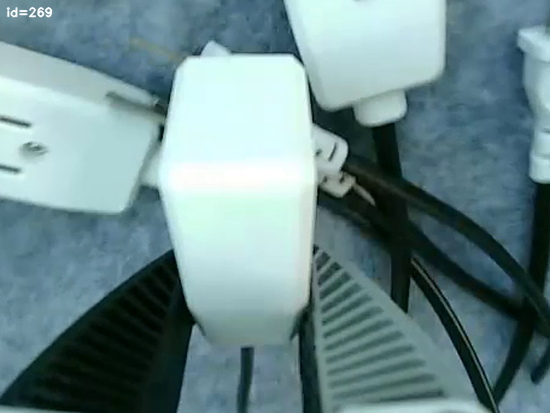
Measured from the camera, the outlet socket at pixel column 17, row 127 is 4.2 inches away.
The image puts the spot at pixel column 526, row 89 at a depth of 5.1 inches.
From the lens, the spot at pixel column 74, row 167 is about 4.5 inches away.
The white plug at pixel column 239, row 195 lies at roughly 3.3 inches from the camera.
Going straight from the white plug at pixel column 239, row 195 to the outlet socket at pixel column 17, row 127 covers 2.1 inches.
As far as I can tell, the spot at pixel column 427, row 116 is 5.4 inches from the camera.
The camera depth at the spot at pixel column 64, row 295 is 6.3 inches.
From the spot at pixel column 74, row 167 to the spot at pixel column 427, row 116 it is 3.3 inches.
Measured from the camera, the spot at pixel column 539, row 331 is 6.9 inches away.
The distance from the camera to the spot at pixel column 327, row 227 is 6.0 inches.
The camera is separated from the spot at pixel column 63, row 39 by 4.8 inches.
